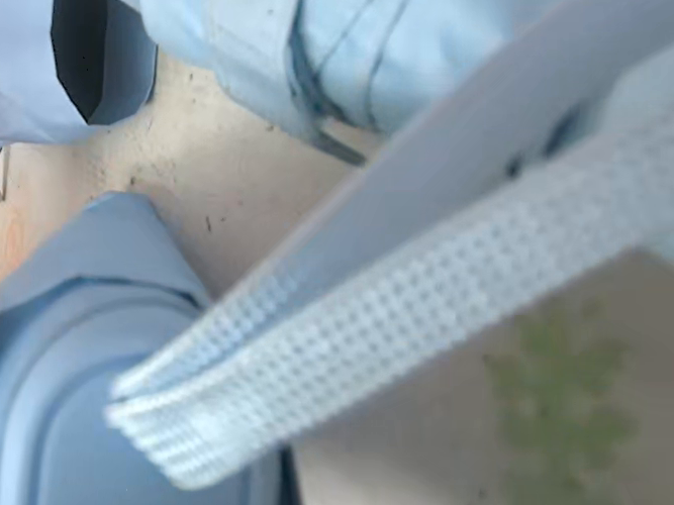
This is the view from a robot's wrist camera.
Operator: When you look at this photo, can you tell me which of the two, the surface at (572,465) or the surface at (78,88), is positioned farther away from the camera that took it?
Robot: The surface at (78,88).
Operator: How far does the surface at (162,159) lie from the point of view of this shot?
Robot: 21.7 centimetres.
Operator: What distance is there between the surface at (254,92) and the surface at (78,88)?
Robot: 11.5 centimetres.
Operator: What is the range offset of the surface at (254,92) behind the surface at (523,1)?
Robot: 4.1 centimetres.
